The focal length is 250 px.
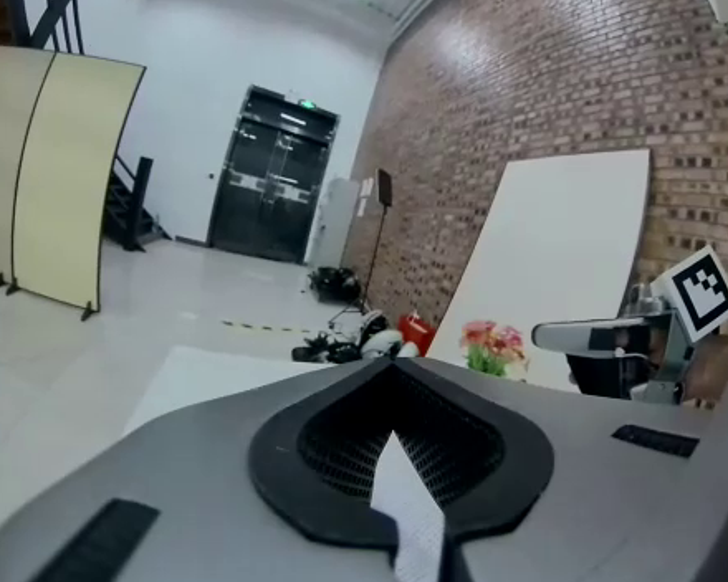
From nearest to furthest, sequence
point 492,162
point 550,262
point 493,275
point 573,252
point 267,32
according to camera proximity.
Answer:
point 573,252
point 550,262
point 493,275
point 492,162
point 267,32

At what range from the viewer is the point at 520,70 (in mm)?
1217

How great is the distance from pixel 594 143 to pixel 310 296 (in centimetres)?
336.5

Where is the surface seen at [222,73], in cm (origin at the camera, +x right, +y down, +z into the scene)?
(-282.3, -389.3, 327.8)

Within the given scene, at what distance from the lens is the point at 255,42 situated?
320.1 centimetres

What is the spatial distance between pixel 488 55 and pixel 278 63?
166.52 inches

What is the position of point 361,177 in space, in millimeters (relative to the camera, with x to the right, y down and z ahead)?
(-69, -2030, 4179)

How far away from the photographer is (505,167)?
4.498 feet

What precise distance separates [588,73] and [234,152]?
5.225m

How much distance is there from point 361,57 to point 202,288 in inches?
217.43

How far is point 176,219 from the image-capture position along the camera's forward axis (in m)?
3.978

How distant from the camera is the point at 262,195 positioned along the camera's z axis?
449.1 cm

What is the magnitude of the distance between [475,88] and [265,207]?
417.7 centimetres

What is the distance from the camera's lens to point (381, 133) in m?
3.624

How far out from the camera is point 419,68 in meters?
2.662

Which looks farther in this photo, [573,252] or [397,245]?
[397,245]

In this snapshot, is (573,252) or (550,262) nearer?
(573,252)

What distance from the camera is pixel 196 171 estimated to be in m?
3.829

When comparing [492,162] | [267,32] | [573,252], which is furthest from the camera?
[267,32]

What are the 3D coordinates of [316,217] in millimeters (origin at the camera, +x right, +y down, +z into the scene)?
(-996, -1495, 4976)

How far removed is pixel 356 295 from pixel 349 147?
10.679 ft

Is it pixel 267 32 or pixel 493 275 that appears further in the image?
pixel 267 32

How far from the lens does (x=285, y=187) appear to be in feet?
15.036
